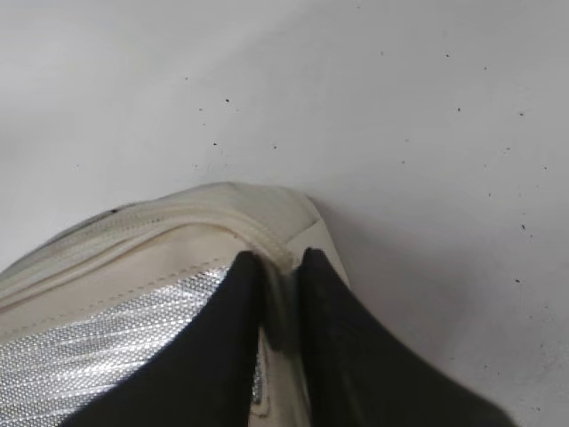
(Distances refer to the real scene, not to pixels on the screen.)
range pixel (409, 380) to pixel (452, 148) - 0.197 m
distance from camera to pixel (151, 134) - 0.289 m
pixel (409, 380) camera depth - 0.065 m
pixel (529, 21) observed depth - 0.232 m
